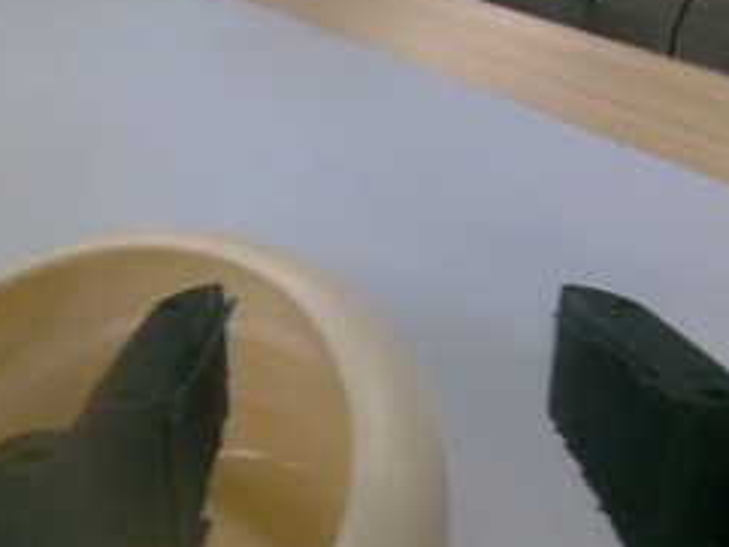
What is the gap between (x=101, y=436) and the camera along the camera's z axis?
65mm

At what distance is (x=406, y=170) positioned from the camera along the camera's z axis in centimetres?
26.7

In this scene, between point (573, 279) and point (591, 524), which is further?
point (573, 279)

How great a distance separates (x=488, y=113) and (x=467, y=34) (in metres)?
0.102

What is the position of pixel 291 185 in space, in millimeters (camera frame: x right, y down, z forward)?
(-29, -35, 264)

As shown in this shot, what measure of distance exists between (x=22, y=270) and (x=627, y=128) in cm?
27.9

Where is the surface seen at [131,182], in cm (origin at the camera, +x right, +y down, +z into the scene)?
(-9.7, -3.8, 27.0)

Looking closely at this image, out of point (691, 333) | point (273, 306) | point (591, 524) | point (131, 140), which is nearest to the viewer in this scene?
point (273, 306)

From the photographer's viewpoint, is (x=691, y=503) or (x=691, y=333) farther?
(x=691, y=333)

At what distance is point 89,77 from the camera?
32.1 cm

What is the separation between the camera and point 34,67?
32.9 cm

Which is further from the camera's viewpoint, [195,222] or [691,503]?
[195,222]

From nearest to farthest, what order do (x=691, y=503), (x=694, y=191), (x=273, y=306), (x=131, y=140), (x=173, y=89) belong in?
(x=691, y=503), (x=273, y=306), (x=694, y=191), (x=131, y=140), (x=173, y=89)

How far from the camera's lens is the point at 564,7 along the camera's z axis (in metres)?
1.606

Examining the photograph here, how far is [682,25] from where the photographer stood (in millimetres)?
1509

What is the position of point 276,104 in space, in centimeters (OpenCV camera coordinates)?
(-4.0, -7.7, 29.9)

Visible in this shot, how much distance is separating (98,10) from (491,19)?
220 millimetres

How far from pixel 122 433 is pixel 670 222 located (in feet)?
0.744

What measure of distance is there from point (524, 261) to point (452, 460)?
0.081 meters

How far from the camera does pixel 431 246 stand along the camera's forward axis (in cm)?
24.1

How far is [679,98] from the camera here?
1.064 feet

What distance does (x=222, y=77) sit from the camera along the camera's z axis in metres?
0.315

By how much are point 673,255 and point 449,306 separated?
82mm
